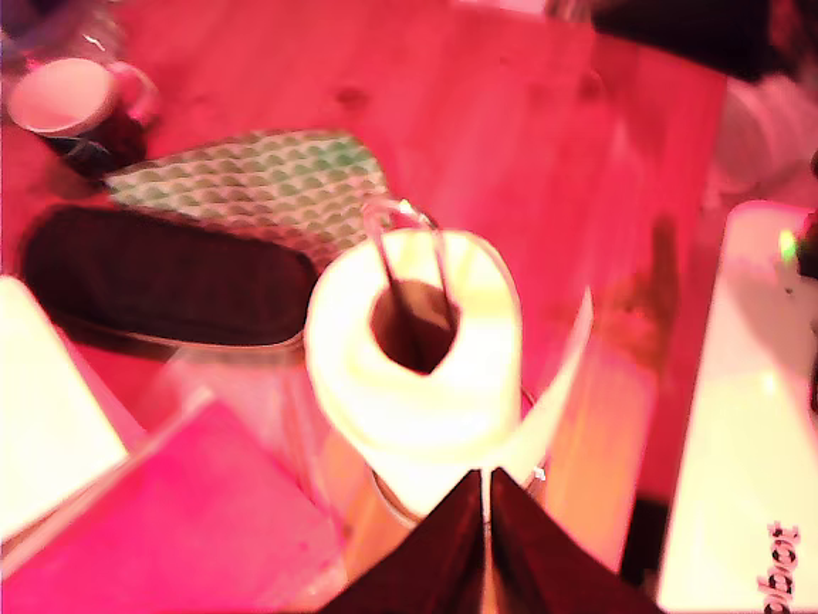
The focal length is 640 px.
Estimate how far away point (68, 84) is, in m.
0.557
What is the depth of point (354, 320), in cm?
27.8
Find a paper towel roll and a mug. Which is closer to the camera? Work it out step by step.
Paper towel roll: at (423, 429), depth ≈ 25.7 cm
Mug: at (71, 103), depth ≈ 55.6 cm
Depths: 25.7 < 55.6
Closer to the camera: paper towel roll
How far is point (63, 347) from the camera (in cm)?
43.5
